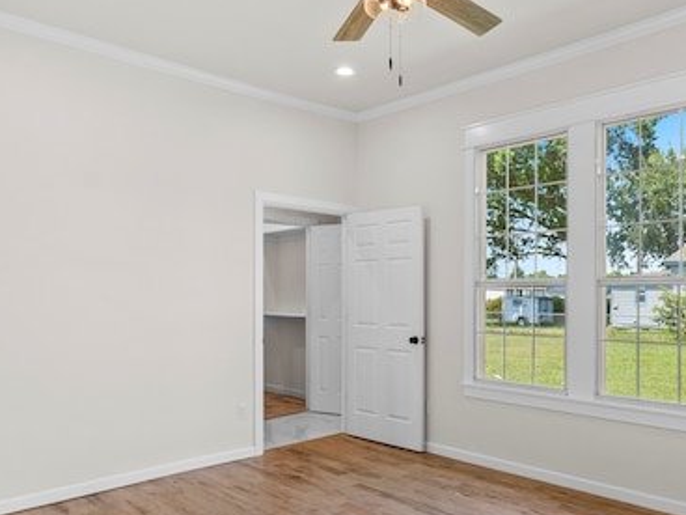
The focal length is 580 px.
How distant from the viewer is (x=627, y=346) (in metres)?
3.51

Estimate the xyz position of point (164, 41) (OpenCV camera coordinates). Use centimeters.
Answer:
(-116, -143, 418)

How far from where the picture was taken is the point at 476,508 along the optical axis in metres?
3.41

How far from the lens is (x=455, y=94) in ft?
15.5

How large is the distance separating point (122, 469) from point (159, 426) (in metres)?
0.36

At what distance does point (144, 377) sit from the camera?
4.34m

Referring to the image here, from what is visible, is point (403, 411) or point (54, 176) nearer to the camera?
point (54, 176)

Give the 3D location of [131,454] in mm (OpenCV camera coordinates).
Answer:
(-1450, 1383, 4255)

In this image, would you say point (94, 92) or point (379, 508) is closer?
point (379, 508)

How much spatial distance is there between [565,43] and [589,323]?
75.1 inches

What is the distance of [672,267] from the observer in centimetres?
331

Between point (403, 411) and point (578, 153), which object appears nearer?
point (578, 153)

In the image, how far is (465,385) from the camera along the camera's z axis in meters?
4.45

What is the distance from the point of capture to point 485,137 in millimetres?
4428

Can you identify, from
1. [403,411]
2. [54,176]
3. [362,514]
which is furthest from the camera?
[403,411]

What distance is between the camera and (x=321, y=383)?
6.42 meters

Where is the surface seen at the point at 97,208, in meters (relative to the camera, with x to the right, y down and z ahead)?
(-1.61, -0.32, 4.20)

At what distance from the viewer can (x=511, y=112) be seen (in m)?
4.26

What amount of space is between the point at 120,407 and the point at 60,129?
6.17 feet

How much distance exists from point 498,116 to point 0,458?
399 centimetres

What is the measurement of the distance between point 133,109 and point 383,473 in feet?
10.4

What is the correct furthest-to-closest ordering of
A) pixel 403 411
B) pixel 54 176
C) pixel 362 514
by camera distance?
pixel 403 411
pixel 54 176
pixel 362 514

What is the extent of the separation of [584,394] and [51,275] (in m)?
3.54
